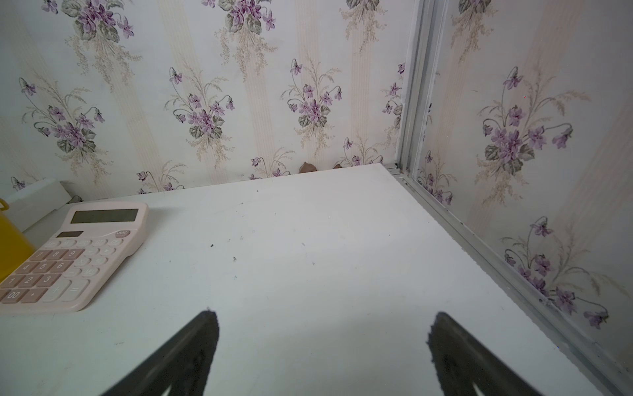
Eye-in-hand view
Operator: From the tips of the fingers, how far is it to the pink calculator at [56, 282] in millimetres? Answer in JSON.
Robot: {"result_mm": 342}
